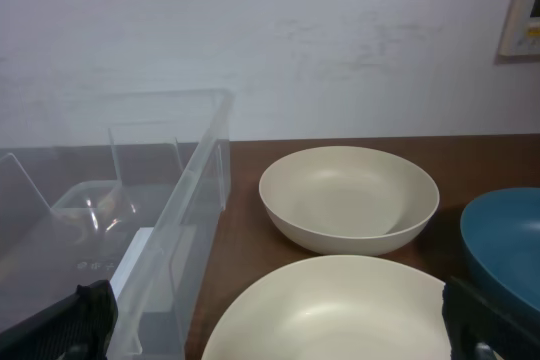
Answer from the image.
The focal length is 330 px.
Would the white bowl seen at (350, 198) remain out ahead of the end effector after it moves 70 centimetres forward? No.
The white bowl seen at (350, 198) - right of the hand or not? Yes.
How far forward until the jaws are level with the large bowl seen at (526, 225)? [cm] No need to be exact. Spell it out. Twenty-three centimetres.
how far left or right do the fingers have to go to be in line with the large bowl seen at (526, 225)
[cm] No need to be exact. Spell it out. Right twenty-eight centimetres.
